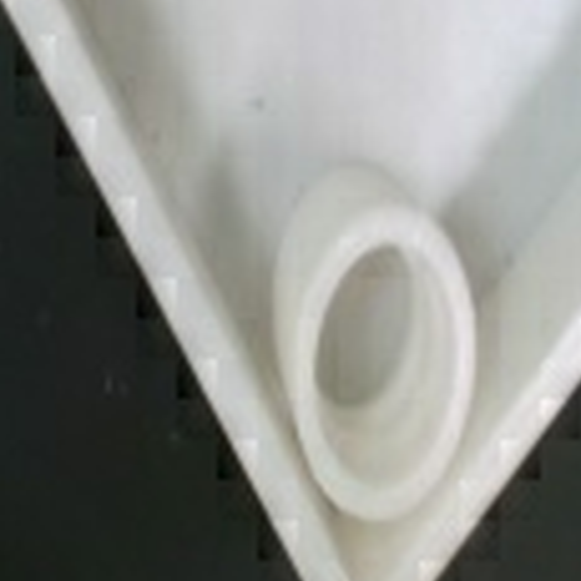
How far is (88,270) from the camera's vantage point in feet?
0.509

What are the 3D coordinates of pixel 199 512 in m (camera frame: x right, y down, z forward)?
(-0.019, 0.027, 0.167)

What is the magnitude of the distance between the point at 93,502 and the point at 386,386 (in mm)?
62

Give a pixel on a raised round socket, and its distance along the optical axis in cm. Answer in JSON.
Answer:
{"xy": [376, 356], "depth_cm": 16.8}

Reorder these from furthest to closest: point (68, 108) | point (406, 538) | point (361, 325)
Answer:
point (361, 325) → point (406, 538) → point (68, 108)

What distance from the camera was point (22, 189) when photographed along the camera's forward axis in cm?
15.0

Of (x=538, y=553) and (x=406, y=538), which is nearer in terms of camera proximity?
(x=406, y=538)

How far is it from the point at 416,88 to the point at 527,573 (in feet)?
0.228

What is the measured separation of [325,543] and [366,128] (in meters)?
0.049

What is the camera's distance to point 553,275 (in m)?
0.158

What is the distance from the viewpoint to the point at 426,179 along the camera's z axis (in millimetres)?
165

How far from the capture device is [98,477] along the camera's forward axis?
0.161m

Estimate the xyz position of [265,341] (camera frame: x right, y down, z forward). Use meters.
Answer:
(-0.005, 0.006, 0.163)

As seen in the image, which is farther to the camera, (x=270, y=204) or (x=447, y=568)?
(x=447, y=568)

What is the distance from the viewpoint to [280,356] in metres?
0.150

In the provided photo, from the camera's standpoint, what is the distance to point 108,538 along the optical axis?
16.4 centimetres

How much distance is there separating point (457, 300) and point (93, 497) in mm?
76

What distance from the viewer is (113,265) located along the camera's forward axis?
15.6cm
